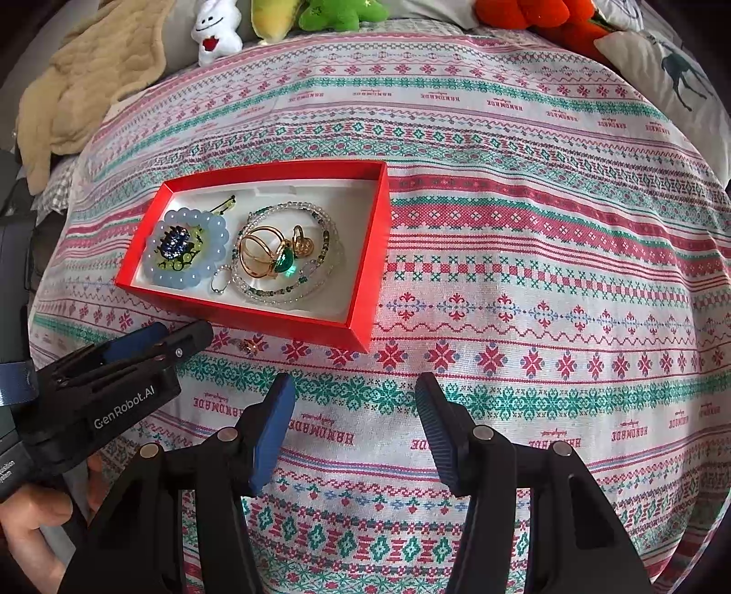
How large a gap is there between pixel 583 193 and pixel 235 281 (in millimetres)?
269

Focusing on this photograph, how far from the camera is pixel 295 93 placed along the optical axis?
229mm

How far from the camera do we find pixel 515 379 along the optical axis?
5.22 inches

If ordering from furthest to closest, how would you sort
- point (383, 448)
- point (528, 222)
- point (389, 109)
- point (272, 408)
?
point (389, 109)
point (528, 222)
point (383, 448)
point (272, 408)

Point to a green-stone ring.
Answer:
(284, 265)

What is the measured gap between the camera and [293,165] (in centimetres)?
14.1

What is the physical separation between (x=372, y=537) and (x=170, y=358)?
141 millimetres

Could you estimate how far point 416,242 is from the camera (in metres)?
0.172

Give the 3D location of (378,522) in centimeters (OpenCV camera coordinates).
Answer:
(1.0, 11.1, 11.6)

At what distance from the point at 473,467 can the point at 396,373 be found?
0.263 ft

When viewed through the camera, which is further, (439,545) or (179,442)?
(179,442)

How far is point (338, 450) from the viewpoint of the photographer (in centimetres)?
13.4

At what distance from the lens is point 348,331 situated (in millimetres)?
111

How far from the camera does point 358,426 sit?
13.5cm

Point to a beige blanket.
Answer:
[86,87]

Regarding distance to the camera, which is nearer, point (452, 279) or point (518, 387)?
point (518, 387)

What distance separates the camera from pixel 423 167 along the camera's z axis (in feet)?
0.597

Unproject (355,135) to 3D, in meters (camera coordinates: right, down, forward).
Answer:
(-0.002, -0.142, 0.198)

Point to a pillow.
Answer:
(676,78)

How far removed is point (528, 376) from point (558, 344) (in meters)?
0.029
